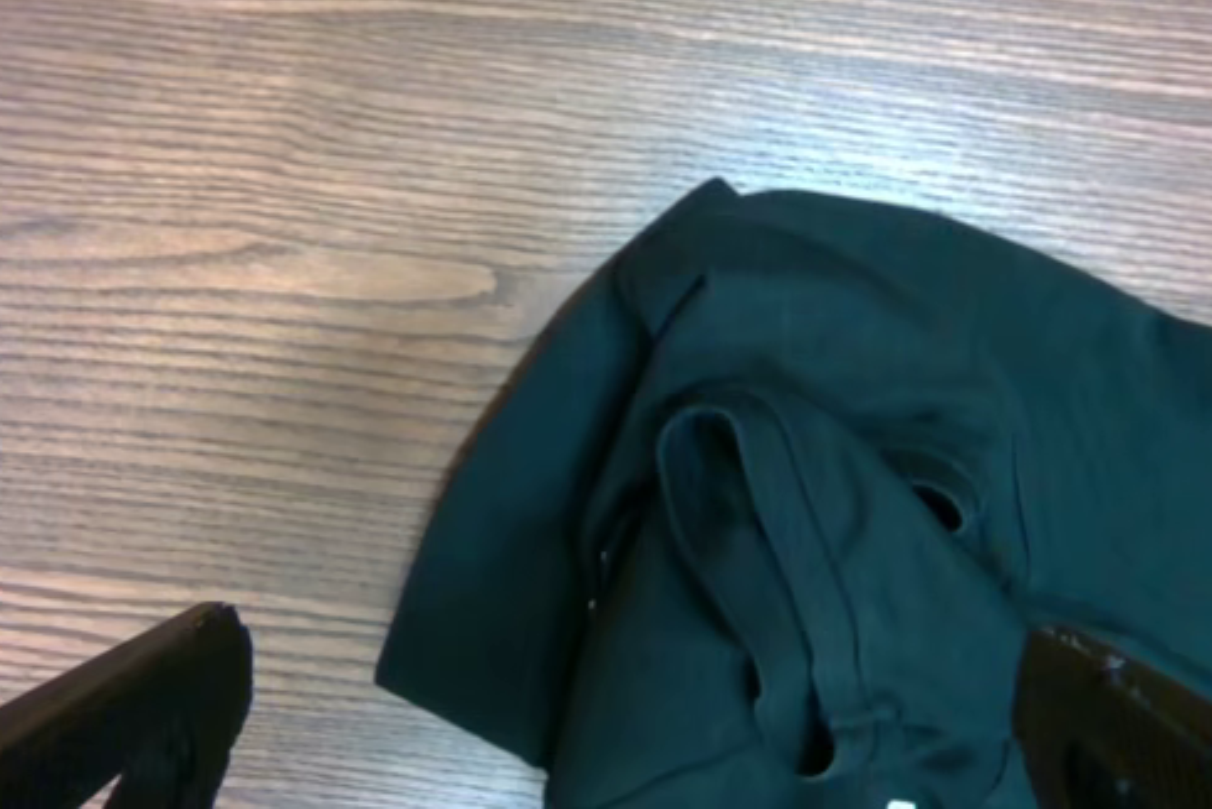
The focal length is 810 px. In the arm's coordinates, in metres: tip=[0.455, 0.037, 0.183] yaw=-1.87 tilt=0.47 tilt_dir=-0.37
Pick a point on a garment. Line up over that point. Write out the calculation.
Garment: pixel (901, 458)
Spot straight below the gripper: (616, 474)
Offset right in the image ≈ 0.098 m
Offset up in the image ≈ 0.005 m
Image right, in the arm's axes = (cos(yaw), sin(yaw)) = (cos(-1.87), sin(-1.87)) = (-0.295, -0.956)
Image up, in the arm's axes = (-sin(yaw), cos(yaw)) = (0.956, -0.295)
Move = offset right × image right + offset up × image up = 0.098 × (-0.295, -0.956) + 0.005 × (0.956, -0.295) = (-0.024, -0.095) m
Target = tip + move = (0.455, 0.037) + (-0.024, -0.095) = (0.431, -0.058) m
Distance to move = √((-0.024)² + (-0.095)²) = 0.098 m
Lined up already (within 0.02 m)? 0.098 ≥ 0.02, so no
